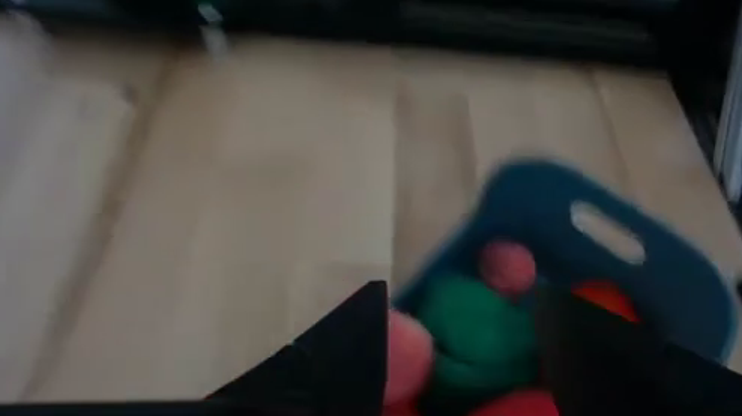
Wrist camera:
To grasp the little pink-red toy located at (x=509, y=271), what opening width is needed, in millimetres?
23 millimetres.
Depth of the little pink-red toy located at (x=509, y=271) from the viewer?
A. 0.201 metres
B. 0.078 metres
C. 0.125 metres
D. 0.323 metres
A
